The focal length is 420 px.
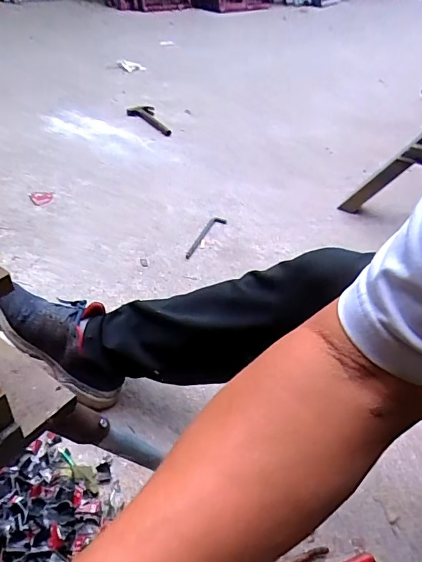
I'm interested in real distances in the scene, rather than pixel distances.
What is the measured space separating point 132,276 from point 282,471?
0.819 metres

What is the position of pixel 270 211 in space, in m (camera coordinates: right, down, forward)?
(0.188, -0.217, 1.314)

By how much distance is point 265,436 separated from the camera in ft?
0.727

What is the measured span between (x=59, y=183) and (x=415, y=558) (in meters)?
1.263

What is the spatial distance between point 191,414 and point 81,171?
96.9 cm

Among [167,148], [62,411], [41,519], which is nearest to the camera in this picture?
[62,411]

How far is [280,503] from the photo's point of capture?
212mm

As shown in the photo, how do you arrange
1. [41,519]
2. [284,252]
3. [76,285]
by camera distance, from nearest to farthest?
[41,519] → [76,285] → [284,252]

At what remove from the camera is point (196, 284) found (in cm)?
99.5

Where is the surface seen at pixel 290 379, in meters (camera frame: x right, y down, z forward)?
(0.046, 0.057, 0.239)

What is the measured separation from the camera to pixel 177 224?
3.905 ft

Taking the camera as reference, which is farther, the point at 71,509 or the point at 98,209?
the point at 98,209

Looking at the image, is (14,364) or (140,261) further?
(140,261)

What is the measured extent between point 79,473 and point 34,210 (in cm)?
81.3

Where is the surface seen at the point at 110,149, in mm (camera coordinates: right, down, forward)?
(-384, -500, 1584)

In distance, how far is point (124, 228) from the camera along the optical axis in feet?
3.737

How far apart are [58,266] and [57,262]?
0.91 inches

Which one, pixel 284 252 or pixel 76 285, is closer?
pixel 76 285

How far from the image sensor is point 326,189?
1.390 meters

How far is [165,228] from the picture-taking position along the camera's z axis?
3.854 feet

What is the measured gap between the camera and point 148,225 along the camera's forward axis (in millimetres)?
1171

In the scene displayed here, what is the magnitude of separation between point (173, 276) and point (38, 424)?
0.684 metres

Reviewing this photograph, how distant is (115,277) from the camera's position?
98.5cm
